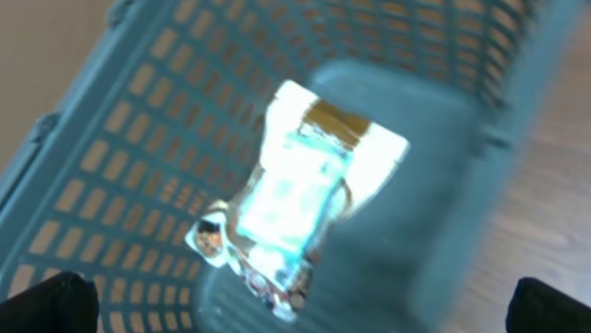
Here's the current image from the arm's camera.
Question: Are my fingertips within 20in of the grey plastic shopping basket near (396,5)?
(A) No
(B) Yes
Answer: B

